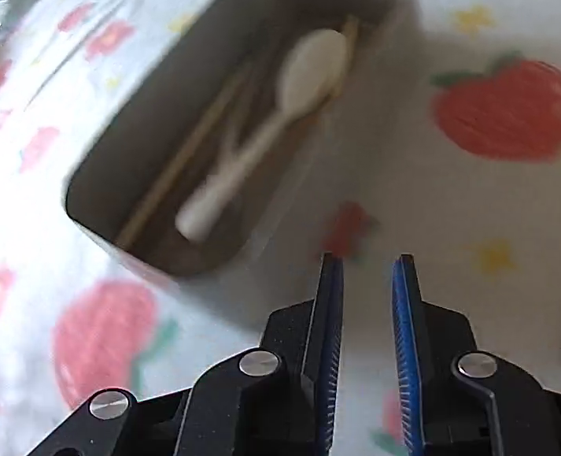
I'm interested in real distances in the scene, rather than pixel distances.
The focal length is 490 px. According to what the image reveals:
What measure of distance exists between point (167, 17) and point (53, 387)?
1.015 ft

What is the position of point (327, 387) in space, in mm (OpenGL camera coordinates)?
(8, -28, -83)

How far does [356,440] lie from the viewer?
179 millimetres

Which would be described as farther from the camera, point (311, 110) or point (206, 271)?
point (311, 110)

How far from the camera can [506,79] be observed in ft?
0.781

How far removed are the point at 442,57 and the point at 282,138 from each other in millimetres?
106

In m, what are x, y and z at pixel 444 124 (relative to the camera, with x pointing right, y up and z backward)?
(0.085, 0.053, -0.238)

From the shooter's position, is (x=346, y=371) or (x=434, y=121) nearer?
(x=346, y=371)

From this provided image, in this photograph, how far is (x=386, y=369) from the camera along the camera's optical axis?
0.622ft

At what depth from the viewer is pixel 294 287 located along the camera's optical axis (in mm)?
208

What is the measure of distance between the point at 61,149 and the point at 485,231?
300 millimetres

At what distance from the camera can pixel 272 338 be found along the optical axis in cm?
9.6

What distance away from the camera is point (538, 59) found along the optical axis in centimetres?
23.7

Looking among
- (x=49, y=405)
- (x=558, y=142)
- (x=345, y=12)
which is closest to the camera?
(x=558, y=142)

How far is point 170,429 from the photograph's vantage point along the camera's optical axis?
0.079 metres

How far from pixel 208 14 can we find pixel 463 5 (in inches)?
6.58

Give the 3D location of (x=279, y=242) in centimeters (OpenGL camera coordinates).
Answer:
(0.0, -0.6, -18.3)

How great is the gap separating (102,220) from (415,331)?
202 millimetres

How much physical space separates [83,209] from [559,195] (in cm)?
23.3

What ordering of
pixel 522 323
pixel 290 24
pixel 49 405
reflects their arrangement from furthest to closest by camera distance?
1. pixel 290 24
2. pixel 49 405
3. pixel 522 323

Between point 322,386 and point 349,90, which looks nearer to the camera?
point 322,386

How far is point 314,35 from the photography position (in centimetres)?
27.9

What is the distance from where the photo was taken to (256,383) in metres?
0.081
